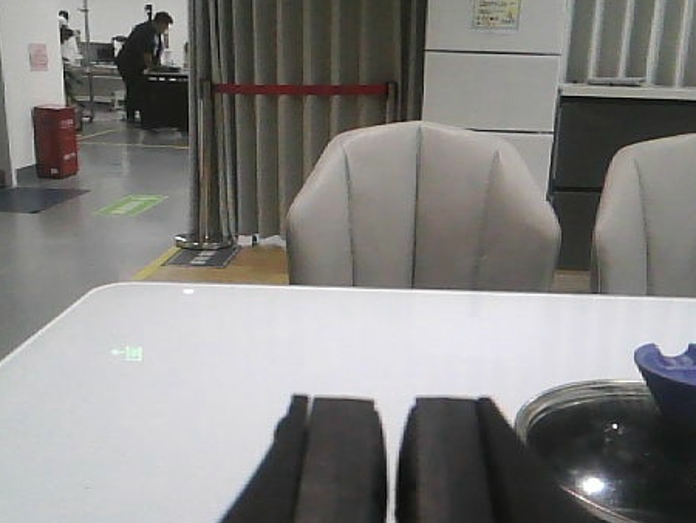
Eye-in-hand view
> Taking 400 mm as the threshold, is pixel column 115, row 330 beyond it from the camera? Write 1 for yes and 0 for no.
1
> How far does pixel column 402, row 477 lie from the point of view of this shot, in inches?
Approximately 3.8 in.
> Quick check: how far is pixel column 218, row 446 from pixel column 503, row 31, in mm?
Approximately 2211 mm.
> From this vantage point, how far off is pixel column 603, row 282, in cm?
Approximately 118.3 cm.
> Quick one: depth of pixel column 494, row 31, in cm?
Approximately 249.7 cm.
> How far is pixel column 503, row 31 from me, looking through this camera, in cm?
Approximately 249.4 cm.
